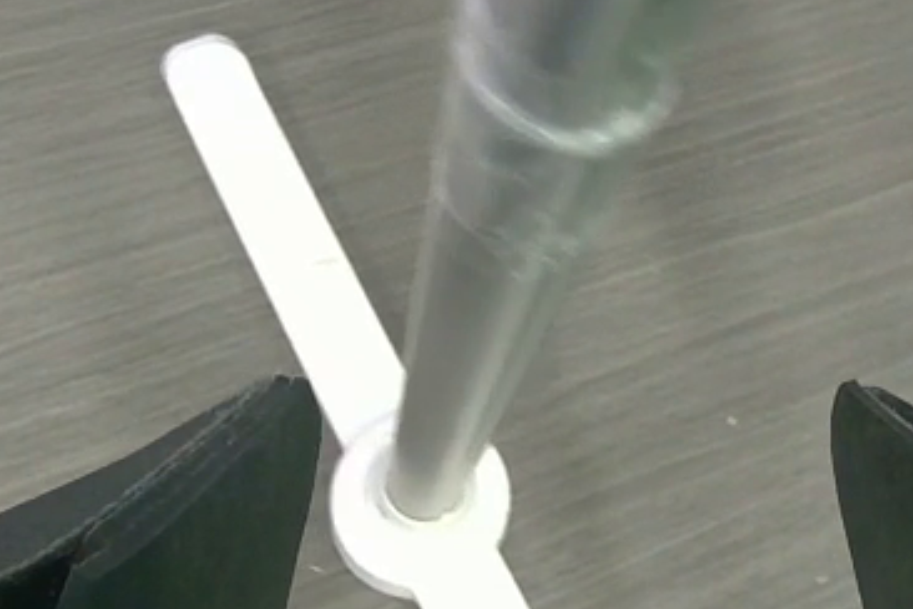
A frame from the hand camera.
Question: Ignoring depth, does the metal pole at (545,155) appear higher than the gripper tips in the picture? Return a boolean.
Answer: true

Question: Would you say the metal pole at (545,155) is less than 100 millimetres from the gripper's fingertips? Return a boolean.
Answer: true

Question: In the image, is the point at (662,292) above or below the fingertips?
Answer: above

